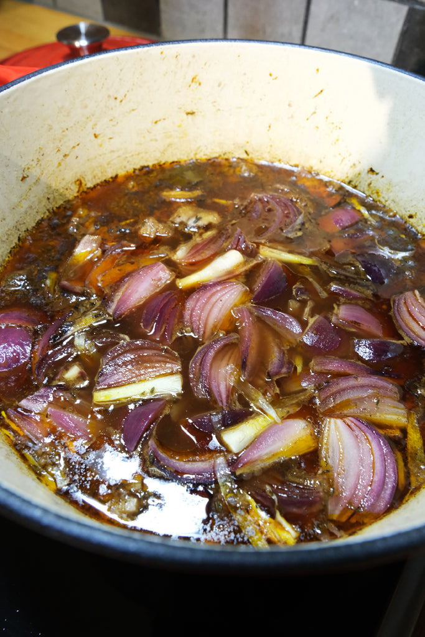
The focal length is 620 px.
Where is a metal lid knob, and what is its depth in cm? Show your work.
Location: (83, 37)
Endpoints: (57, 40), (108, 35)
Span in the image = sqrt((108 - 57)^2 + (40 - 35)^2) = 51 px
Actual span ≈ 4.6 cm
Distance from the camera = focal length * actual span / span in the image = 620 * 4.6 / 51 = 55.9 cm
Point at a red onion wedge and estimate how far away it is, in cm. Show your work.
Location: (357, 468)
Endpoints: (346, 418), (370, 512)
Span in the image = sqrt((370 - 346)^2 + (512 - 418)^2) = 97 px
Actual span ≈ 5.4 cm
Distance from the camera = focal length * actual span / span in the image = 620 * 5.4 / 97 = 34.5 cm
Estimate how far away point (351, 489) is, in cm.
33.3
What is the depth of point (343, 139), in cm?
51.3
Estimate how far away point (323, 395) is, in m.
0.369
